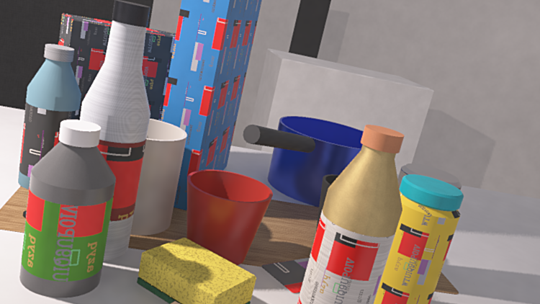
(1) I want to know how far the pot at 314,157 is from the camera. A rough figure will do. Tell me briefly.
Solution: The depth is 0.75 m.
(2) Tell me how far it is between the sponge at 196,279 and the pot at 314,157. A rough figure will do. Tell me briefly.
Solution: Best guess: 0.35 m.
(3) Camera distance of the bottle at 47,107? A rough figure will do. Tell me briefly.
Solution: I'd estimate 0.58 m.
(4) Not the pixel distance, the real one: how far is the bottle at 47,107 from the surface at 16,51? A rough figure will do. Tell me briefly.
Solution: About 1.58 m apart.
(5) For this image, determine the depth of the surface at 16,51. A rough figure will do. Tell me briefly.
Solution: Maybe 1.97 m.
